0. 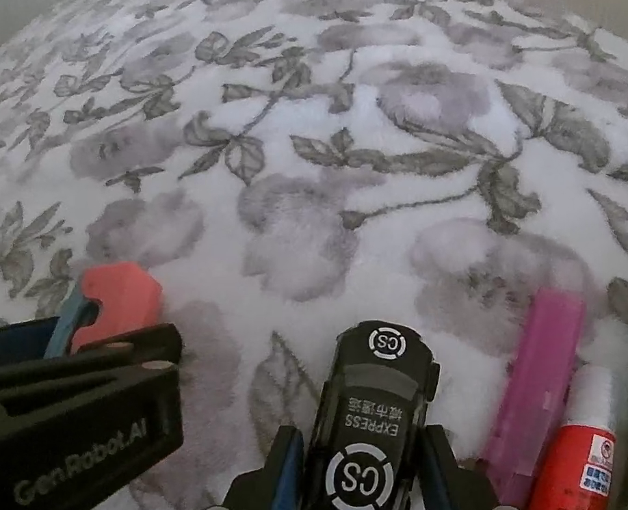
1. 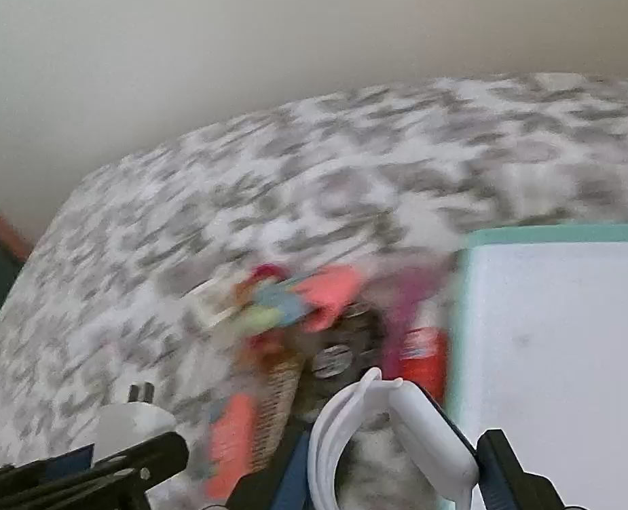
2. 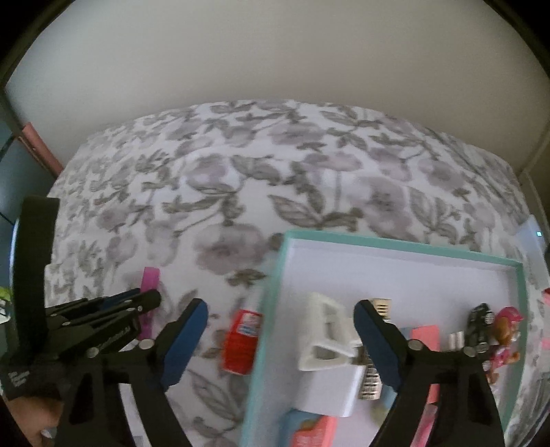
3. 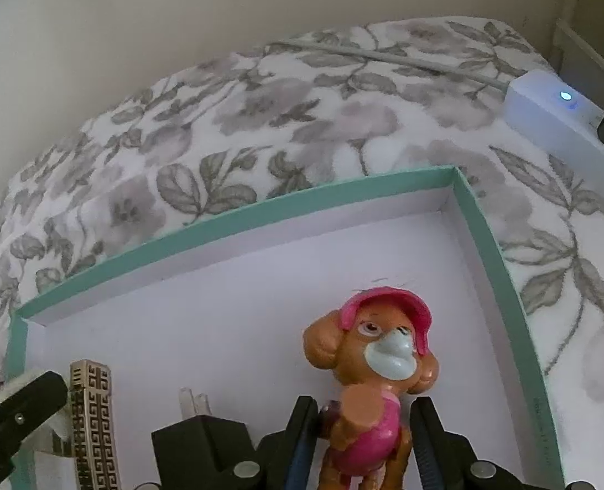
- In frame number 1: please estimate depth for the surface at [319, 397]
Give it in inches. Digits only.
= 9.9
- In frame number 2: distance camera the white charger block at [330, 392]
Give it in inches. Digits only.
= 4.5
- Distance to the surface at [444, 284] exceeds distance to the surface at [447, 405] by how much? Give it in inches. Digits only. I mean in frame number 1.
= 2.4
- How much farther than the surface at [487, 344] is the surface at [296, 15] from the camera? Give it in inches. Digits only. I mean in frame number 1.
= 10.2
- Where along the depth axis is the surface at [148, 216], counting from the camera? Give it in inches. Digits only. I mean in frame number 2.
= 9.4
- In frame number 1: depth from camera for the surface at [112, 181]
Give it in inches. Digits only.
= 27.6
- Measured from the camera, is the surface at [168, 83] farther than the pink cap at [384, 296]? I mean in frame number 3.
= Yep.
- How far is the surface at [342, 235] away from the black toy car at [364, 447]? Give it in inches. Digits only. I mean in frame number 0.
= 3.5
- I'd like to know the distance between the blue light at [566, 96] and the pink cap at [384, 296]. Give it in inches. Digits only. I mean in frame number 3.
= 7.1
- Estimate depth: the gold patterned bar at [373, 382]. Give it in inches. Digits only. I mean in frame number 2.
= 4.7
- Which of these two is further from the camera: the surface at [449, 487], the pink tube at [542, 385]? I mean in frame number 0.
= pink tube at [542, 385]
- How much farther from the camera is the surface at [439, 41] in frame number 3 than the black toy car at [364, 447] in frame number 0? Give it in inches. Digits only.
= 6.1
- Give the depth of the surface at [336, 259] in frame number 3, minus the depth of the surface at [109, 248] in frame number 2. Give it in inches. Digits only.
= -2.7
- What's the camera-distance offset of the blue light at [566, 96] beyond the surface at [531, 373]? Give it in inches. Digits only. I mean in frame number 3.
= 2.3
